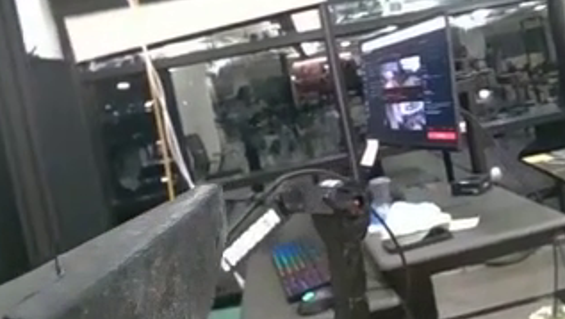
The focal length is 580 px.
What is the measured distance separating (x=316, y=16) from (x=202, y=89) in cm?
85.3

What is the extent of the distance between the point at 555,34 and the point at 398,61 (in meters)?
2.580

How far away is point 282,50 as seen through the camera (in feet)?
12.086

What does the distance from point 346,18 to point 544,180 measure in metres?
1.576

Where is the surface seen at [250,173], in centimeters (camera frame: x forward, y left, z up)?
(380.2, 18.4, -8.3)

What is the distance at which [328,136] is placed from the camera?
3726mm

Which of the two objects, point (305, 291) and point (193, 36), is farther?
point (193, 36)

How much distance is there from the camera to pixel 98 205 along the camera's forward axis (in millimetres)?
3360

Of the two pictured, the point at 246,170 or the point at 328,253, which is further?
the point at 246,170

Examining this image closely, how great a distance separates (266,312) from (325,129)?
243.8 cm

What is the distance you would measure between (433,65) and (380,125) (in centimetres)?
36.3

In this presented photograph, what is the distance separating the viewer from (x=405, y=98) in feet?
4.762

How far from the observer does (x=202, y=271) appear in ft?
0.331

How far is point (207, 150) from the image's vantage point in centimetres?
380.8

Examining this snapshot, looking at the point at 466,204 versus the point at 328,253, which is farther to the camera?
the point at 466,204

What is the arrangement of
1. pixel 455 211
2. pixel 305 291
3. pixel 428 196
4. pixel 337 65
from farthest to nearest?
pixel 337 65 → pixel 428 196 → pixel 455 211 → pixel 305 291

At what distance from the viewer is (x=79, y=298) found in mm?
71

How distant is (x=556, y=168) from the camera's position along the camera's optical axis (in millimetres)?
2601

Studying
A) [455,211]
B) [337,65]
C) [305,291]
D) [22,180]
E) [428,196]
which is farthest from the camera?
[337,65]

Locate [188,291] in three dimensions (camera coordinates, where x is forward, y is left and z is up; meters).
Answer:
(0.096, 0.014, -0.020)

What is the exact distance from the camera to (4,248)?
2852 millimetres

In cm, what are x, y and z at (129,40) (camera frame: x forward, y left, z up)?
(363.6, 89.9, 72.6)

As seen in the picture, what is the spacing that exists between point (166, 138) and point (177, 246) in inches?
147.15
